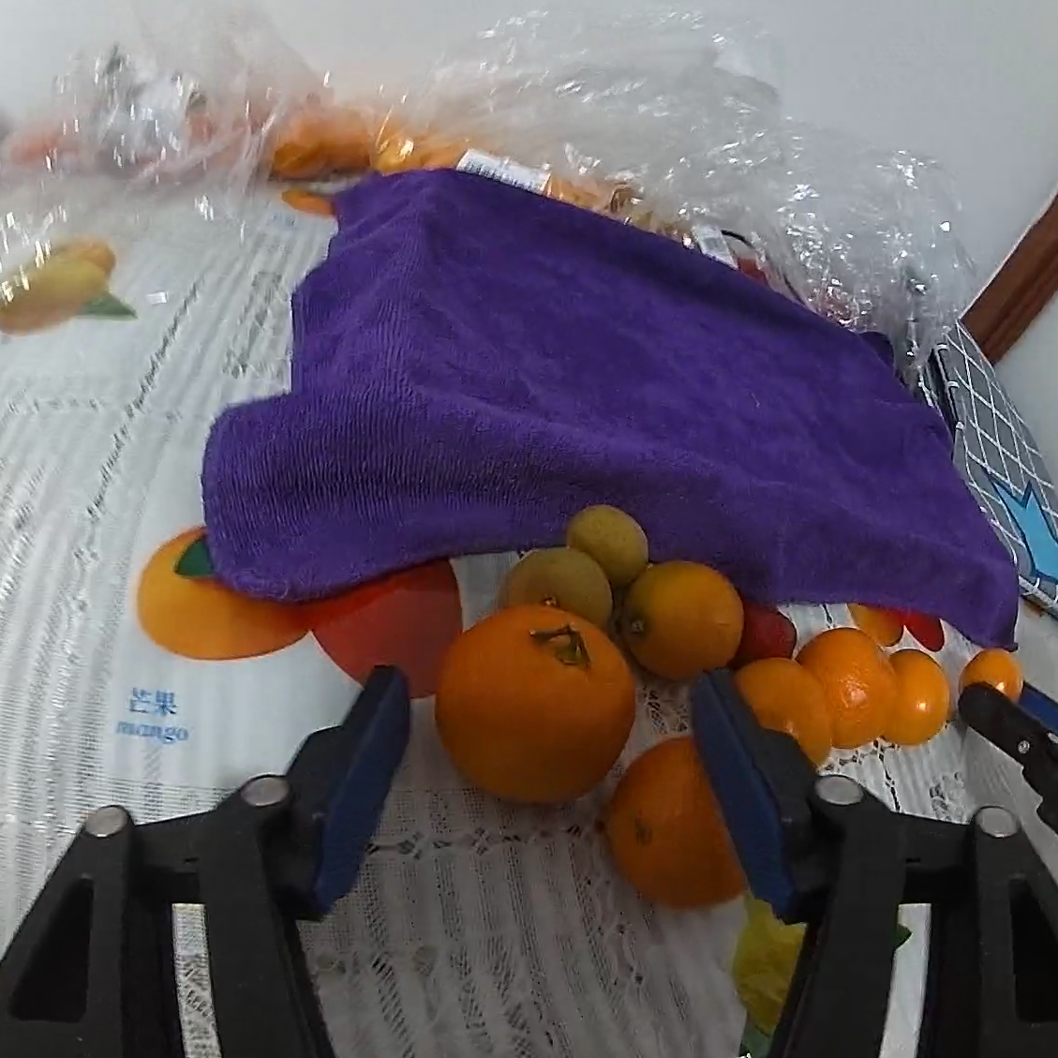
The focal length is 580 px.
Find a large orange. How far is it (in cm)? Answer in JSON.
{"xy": [531, 690], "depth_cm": 10.5}
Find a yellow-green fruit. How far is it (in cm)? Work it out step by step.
Position in the image: (604, 533)
Edge pixels: (579, 512), (643, 570)
Apparent size = sqrt((643 - 579)**2 + (570 - 512)**2) = 86 px
Physical size ~ 2.4 cm
Distance from the camera = focal length * physical size / apparent size = 580 * 2.4 / 86 = 16.2 cm
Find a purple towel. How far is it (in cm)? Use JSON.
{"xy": [505, 360], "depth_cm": 20.0}
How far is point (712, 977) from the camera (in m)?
0.10
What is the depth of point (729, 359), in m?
0.31
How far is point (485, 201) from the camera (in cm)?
26.6
